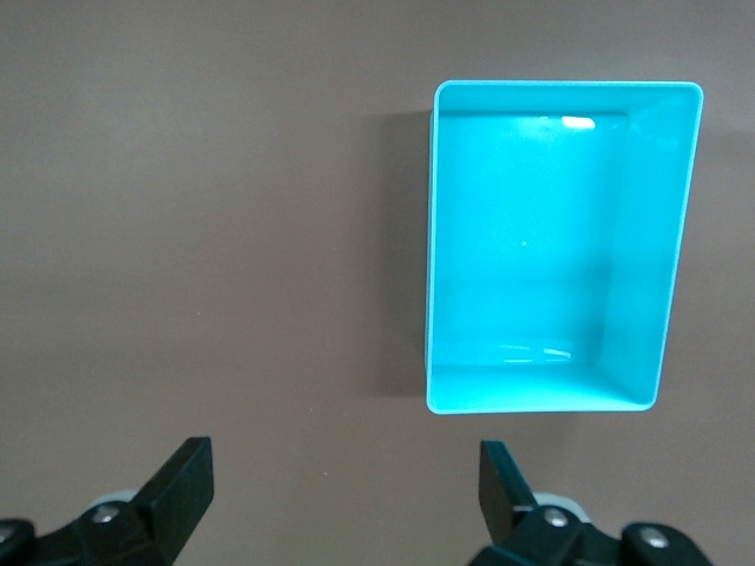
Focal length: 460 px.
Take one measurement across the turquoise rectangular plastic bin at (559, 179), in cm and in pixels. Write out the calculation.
Physical size ≈ 31.7 cm
Opposite edges: (559, 410), (567, 83)
Size in the image = √((567 - 559)² + (410 - 83)²) = 327 px
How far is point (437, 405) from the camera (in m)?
0.474
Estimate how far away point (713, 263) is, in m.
0.539
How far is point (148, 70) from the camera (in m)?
0.477
